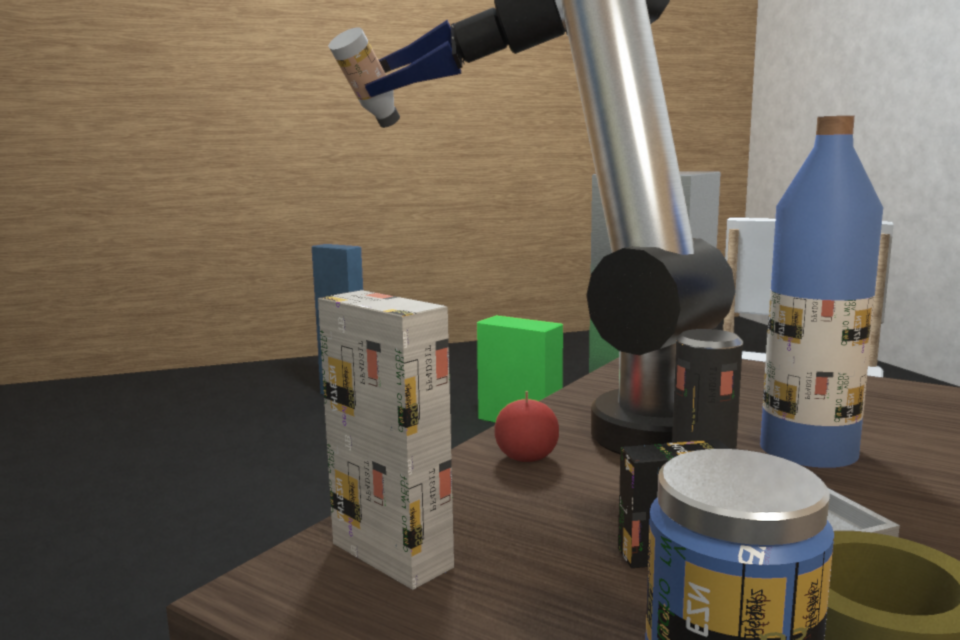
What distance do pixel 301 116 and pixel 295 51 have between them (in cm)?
30.6

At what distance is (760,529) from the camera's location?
312 millimetres

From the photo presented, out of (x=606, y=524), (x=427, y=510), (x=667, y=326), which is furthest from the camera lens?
(x=667, y=326)

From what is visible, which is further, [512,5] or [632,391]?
[512,5]

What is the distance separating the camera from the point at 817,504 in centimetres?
32.0

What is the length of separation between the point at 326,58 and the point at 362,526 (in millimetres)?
3613

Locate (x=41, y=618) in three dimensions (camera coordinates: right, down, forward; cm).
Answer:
(-102.3, 69.7, 179.6)

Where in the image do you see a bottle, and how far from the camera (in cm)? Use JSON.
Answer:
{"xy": [363, 73], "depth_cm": 95.4}

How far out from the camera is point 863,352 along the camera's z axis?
68.6 centimetres

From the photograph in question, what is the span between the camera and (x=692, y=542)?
1.068 ft

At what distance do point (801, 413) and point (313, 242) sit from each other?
348.5 cm

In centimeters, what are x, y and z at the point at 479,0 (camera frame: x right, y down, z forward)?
(-0.3, -164.5, 396.2)

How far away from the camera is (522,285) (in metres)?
4.356

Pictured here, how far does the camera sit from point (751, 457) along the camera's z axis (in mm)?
368

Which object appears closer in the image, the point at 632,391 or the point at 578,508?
the point at 578,508

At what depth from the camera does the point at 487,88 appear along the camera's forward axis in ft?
13.344

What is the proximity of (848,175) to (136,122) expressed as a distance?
141.57 inches

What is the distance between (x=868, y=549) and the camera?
1.552 feet
